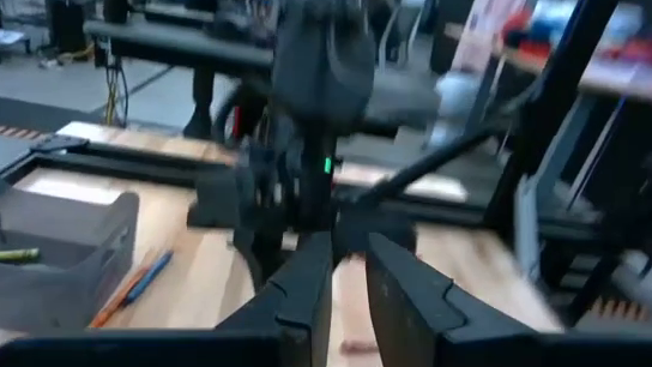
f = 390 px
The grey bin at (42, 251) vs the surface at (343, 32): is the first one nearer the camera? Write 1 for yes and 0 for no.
0

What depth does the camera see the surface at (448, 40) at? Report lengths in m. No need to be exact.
3.9m

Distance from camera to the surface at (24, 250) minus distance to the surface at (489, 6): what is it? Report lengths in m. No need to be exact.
-3.2m

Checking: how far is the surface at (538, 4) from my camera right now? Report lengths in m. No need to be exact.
2.6m

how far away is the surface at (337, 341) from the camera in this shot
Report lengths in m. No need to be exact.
0.4m

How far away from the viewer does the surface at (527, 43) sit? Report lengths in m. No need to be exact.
2.1m

